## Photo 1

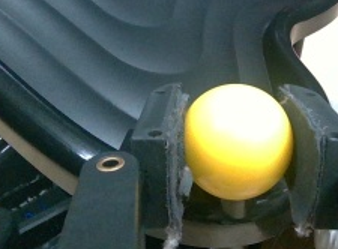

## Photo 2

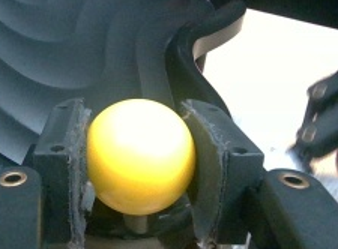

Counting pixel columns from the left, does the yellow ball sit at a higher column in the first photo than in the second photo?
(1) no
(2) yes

(2) yes

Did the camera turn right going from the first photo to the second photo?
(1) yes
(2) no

(1) yes

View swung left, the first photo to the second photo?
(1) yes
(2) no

(2) no

